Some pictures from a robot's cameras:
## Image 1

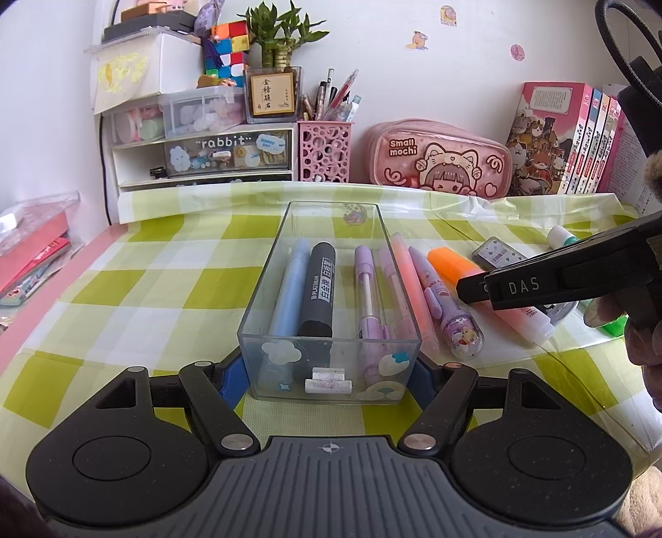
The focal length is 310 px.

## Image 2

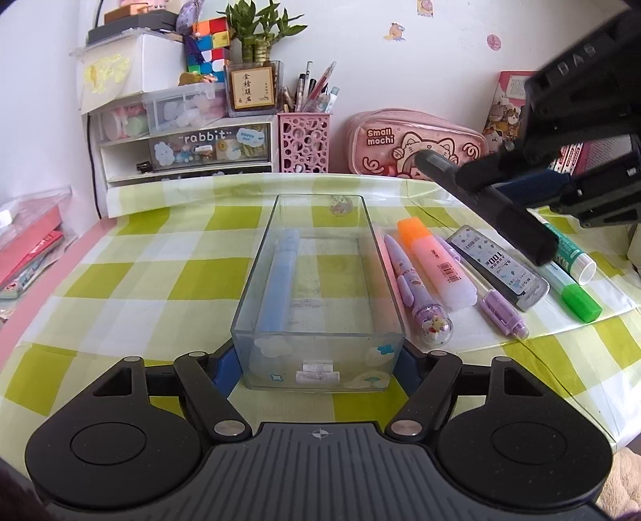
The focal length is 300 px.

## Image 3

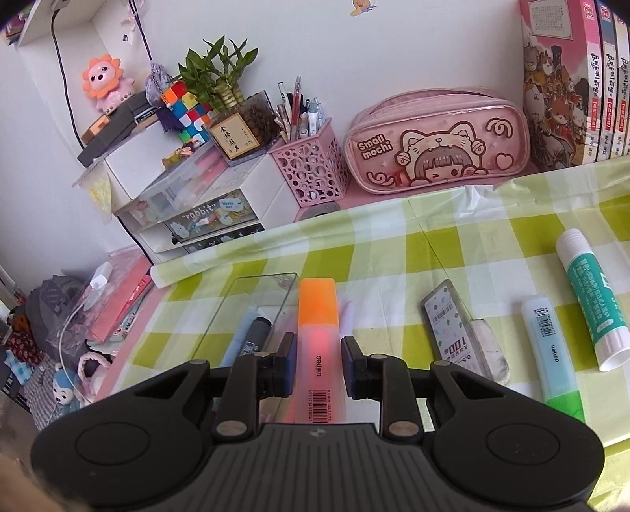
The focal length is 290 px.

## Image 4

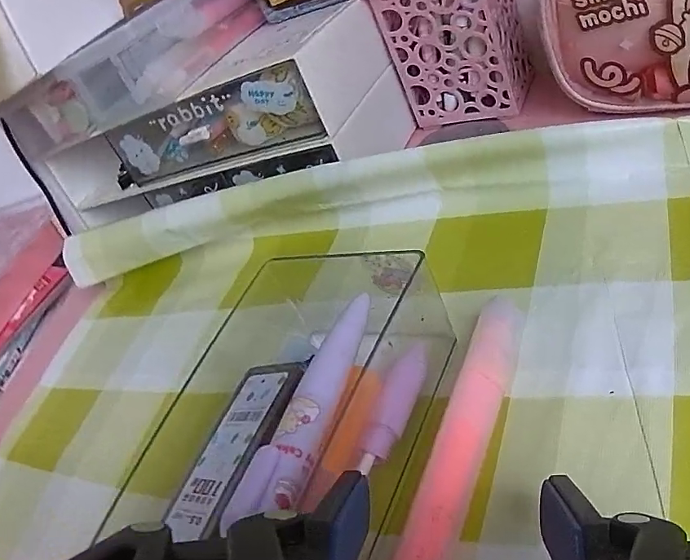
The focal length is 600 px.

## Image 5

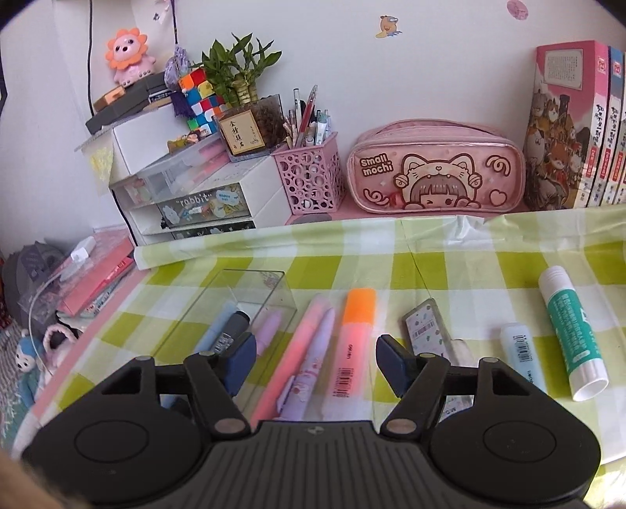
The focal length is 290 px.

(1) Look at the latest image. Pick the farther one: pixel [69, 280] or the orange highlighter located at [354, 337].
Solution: Pixel [69, 280].
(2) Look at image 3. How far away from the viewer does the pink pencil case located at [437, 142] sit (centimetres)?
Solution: 27.7cm.
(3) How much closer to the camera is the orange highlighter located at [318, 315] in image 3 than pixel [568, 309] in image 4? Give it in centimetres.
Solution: 6.0cm.
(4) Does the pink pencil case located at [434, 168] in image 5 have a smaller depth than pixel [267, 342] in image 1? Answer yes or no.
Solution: No.
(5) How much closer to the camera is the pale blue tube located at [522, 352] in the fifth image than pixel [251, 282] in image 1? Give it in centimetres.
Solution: 7.1cm.
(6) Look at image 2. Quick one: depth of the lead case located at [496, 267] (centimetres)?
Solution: 21.9cm.
